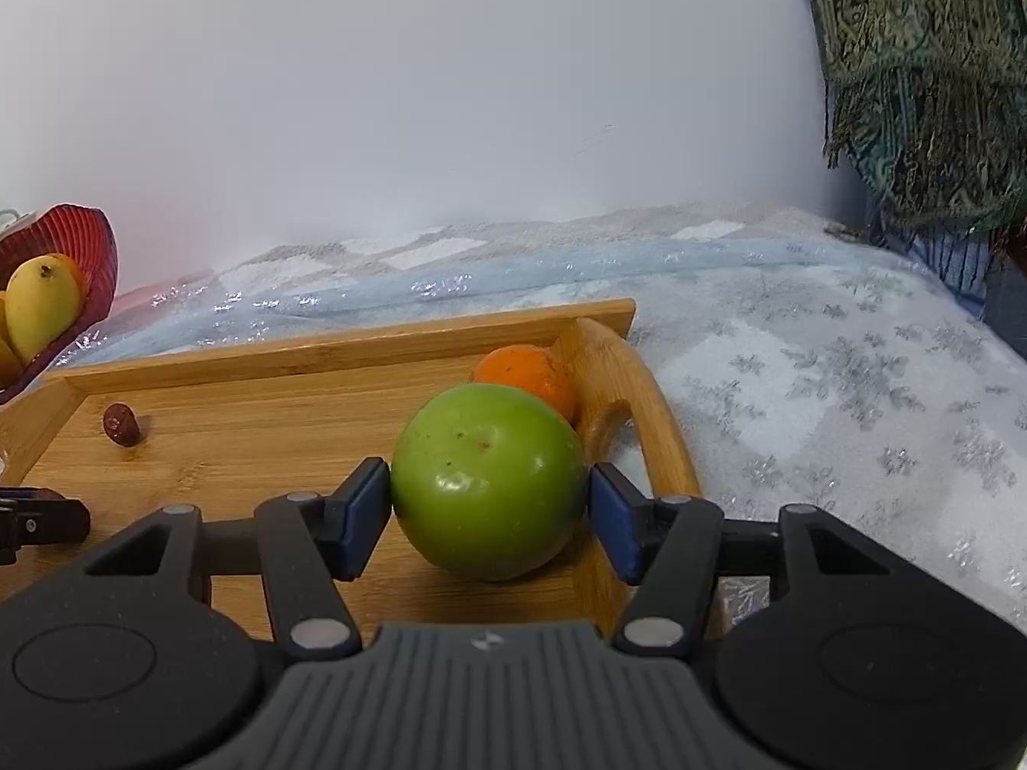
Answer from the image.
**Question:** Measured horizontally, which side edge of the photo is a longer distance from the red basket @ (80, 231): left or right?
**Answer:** right

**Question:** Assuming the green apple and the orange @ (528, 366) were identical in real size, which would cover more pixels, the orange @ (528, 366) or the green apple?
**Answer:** the green apple

